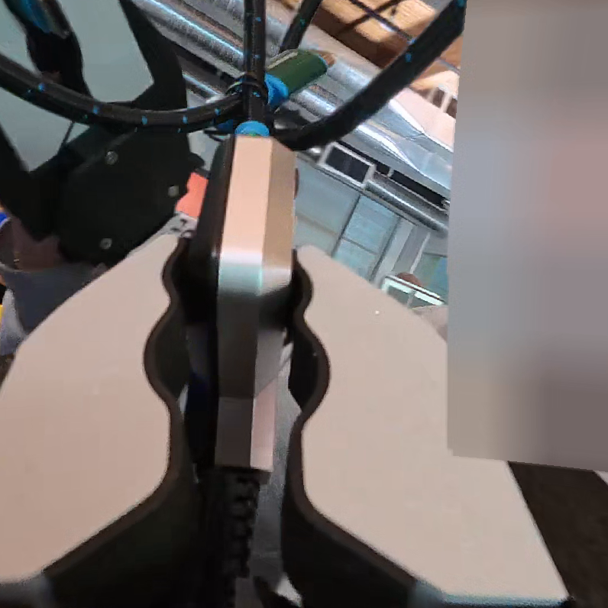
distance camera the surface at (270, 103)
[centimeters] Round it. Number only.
18
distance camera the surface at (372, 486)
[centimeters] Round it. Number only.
8
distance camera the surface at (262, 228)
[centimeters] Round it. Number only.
11
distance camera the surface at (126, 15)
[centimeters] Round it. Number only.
22
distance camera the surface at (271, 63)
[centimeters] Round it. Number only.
18
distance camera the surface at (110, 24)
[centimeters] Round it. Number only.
21
